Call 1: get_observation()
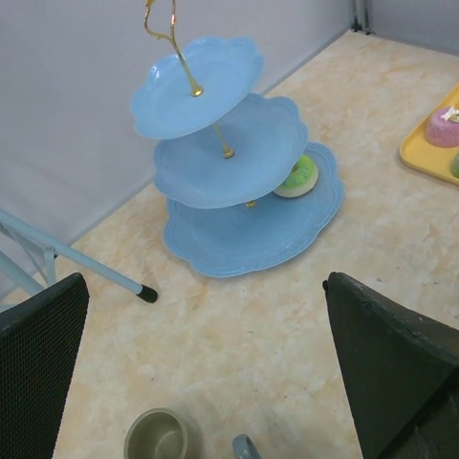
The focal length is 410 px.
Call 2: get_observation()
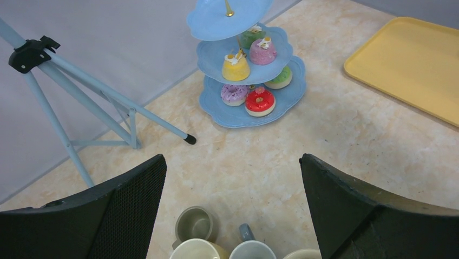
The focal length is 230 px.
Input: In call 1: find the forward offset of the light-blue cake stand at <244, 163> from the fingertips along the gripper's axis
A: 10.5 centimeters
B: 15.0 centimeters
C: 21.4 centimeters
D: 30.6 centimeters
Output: D
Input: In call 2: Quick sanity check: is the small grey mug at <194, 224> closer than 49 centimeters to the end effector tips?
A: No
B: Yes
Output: B
